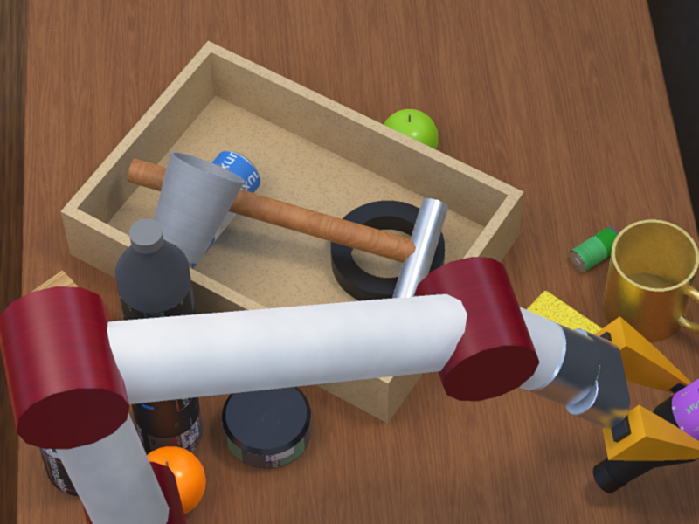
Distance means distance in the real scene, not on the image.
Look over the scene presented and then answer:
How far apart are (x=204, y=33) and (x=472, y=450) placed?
59.6 centimetres

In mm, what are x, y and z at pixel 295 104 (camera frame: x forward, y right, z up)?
(2045, -56, 164)

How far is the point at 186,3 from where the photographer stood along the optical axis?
7.216 feet

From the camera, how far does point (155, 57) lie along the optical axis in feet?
7.074

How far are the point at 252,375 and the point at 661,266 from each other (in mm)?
626

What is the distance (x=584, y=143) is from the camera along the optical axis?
2.082 meters

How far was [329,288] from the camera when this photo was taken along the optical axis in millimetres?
1978

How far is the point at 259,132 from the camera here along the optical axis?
2.092 m

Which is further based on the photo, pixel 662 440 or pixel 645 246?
pixel 645 246

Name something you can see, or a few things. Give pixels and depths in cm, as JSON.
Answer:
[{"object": "battery", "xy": [593, 250], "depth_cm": 197.4}, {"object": "cup", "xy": [195, 203], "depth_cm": 187.9}]

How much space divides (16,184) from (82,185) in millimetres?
971

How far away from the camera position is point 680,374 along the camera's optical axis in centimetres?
176.9

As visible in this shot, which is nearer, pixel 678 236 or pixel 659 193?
pixel 678 236

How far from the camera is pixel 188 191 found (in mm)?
1877

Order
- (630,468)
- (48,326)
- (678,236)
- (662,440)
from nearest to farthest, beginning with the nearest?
(48,326)
(662,440)
(630,468)
(678,236)

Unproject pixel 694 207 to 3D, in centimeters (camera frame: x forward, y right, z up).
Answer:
(267.0, 46.9, 7.4)

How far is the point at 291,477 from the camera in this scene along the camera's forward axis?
1861 mm

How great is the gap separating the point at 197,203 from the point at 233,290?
0.439 ft
